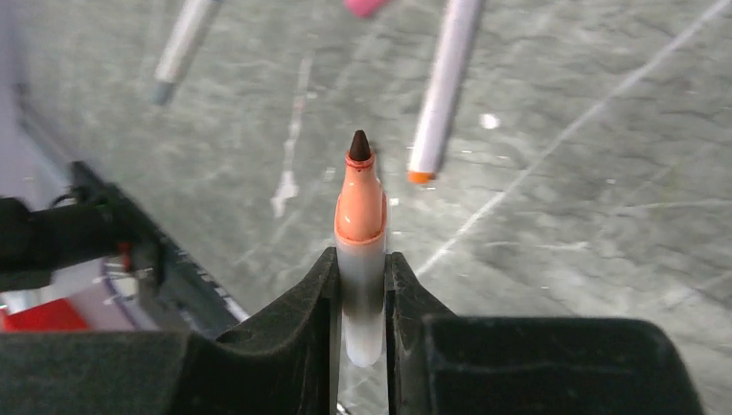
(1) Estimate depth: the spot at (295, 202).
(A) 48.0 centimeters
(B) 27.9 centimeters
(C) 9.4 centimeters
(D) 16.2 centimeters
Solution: B
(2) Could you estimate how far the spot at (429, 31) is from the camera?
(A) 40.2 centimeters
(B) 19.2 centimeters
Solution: B
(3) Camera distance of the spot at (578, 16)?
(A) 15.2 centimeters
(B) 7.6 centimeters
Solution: A
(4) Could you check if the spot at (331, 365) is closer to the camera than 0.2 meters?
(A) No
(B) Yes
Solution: B
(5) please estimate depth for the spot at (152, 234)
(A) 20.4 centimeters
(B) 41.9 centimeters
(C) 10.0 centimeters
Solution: B
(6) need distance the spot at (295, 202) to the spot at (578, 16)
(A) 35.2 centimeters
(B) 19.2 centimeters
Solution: B
